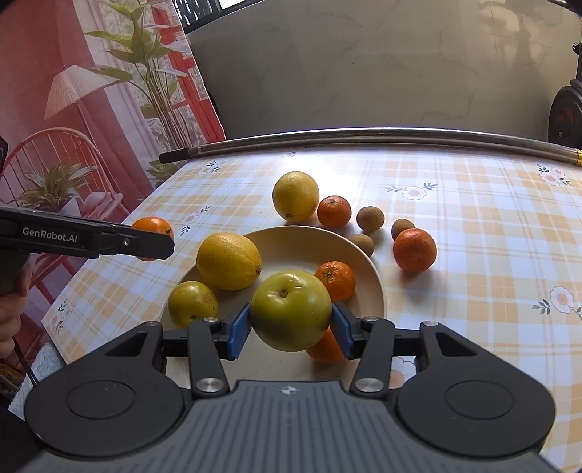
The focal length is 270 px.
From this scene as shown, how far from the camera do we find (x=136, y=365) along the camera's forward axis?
58 mm

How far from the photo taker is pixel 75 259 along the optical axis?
667 millimetres

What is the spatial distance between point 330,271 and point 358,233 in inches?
3.48

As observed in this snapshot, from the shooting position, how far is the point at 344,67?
1165mm

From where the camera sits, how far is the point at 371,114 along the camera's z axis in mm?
1292

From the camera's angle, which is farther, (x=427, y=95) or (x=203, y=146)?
(x=427, y=95)

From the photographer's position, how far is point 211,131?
1001 millimetres

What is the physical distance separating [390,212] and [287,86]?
4.462 feet

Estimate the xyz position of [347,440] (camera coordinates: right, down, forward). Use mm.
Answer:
(11, 37, 40)

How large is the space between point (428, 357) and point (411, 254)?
159 millimetres

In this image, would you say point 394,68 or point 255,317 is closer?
point 255,317

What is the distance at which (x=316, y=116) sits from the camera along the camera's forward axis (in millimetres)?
1429

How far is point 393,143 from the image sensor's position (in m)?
0.42

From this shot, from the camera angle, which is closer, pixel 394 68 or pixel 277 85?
pixel 394 68

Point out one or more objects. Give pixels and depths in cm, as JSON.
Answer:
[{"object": "lemon", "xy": [229, 260], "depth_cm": 23.0}, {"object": "big yellow citrus", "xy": [295, 197], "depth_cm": 28.9}, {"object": "printed curtain", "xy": [73, 109], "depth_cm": 55.2}, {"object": "green apple", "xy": [287, 306], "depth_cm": 12.1}, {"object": "mandarin", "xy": [337, 280], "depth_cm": 20.6}, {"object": "yellow-green fruit", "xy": [193, 304], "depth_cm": 21.0}]

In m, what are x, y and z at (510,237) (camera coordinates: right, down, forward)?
(0.230, -0.003, 0.213)

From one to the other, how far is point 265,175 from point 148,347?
0.40m

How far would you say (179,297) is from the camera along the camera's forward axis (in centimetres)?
21.0
